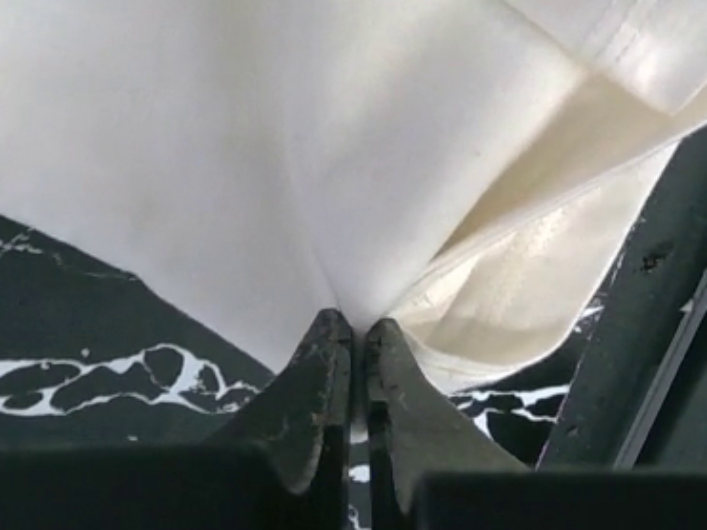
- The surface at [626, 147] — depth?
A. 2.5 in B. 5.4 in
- B
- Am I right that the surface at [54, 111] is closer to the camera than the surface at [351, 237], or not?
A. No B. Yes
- A
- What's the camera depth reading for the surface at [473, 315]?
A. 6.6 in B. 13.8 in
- A
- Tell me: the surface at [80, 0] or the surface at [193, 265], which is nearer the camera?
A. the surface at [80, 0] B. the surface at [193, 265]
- A
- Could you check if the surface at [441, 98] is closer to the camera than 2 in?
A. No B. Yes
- A
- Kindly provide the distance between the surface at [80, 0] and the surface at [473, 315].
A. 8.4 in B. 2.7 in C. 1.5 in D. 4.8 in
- D
